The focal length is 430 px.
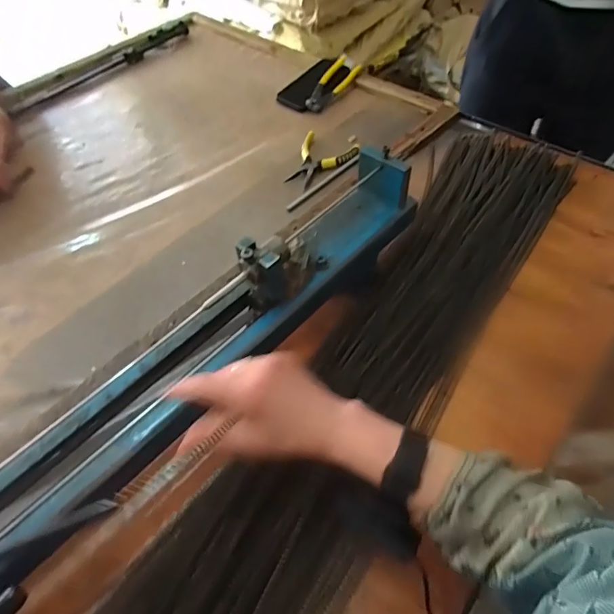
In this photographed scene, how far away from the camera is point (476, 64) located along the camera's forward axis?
836mm

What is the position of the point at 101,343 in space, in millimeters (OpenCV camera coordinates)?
(-265, 47, 556)

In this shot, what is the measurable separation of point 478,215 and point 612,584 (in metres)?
0.494

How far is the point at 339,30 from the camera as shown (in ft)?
5.703

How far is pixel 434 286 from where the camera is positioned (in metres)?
0.558

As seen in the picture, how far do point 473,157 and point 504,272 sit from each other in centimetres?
23.0

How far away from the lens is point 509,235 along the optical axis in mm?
619

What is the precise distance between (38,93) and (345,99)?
26.42 inches

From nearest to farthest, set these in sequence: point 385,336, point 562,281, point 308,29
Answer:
point 385,336 → point 562,281 → point 308,29

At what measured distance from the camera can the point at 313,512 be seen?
1.338 ft

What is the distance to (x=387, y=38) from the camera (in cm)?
182.4

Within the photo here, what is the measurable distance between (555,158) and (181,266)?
0.623 metres

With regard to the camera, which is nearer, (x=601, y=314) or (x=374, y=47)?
(x=601, y=314)

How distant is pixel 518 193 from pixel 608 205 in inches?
6.04

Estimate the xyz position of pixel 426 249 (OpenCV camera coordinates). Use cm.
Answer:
(16.6, -8.0, 59.8)

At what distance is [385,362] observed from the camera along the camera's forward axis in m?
0.486

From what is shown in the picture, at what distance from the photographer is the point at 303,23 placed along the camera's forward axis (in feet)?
5.071

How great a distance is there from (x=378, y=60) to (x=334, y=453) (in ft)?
6.371

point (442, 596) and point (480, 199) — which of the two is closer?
point (442, 596)

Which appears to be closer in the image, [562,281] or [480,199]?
[562,281]

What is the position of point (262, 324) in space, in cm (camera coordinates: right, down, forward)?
(-4.8, 1.9, 46.5)

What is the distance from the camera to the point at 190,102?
87.0 centimetres

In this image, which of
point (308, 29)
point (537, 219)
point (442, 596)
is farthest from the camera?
point (308, 29)
